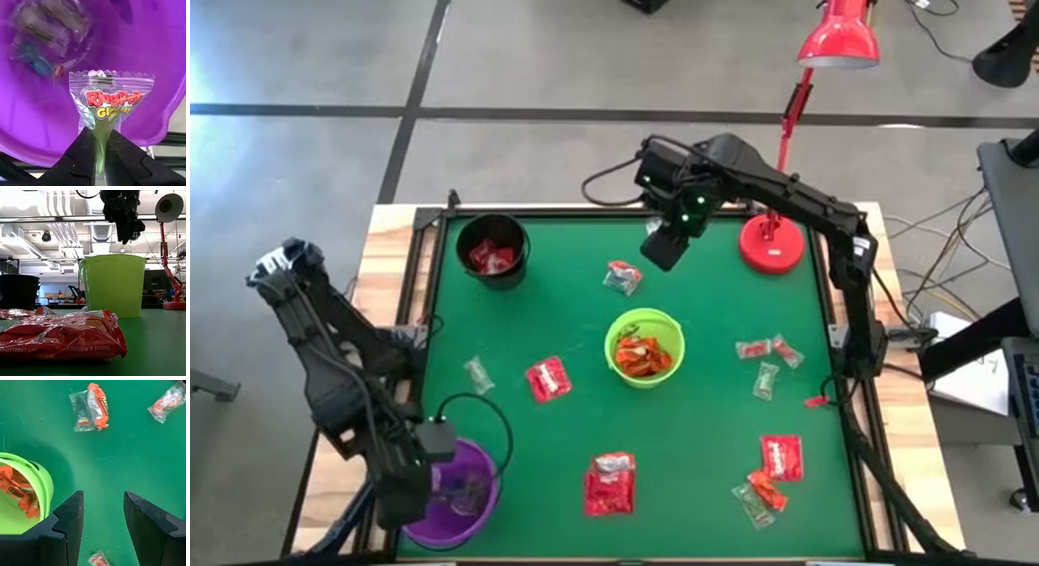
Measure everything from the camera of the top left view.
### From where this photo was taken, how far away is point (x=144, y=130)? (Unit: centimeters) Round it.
About 17 centimeters

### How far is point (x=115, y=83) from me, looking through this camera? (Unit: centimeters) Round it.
About 10 centimeters

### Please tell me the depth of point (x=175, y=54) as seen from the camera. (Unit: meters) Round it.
About 0.16 meters

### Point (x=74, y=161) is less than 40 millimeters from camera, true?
Nope

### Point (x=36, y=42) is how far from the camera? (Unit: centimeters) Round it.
About 22 centimeters

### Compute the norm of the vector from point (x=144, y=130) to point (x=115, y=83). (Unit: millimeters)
About 82 millimeters

